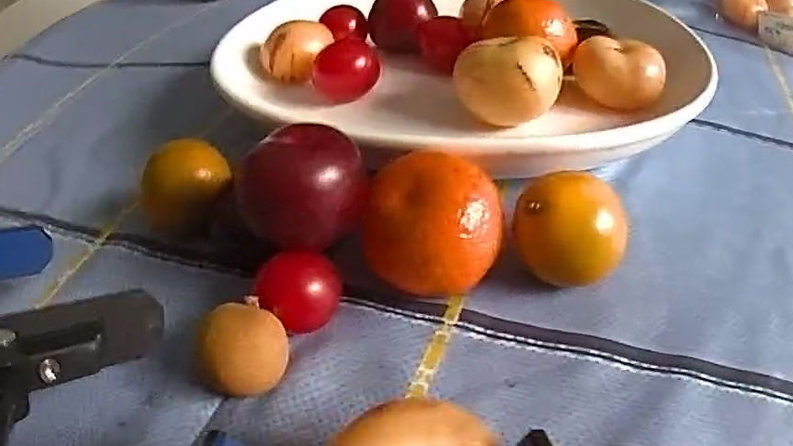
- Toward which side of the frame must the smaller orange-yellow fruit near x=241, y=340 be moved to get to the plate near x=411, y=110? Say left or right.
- right
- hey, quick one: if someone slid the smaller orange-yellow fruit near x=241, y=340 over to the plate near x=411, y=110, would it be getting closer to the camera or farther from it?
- farther
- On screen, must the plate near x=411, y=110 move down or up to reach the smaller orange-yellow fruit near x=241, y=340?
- down
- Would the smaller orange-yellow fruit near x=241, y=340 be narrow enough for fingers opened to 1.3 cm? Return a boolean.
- false
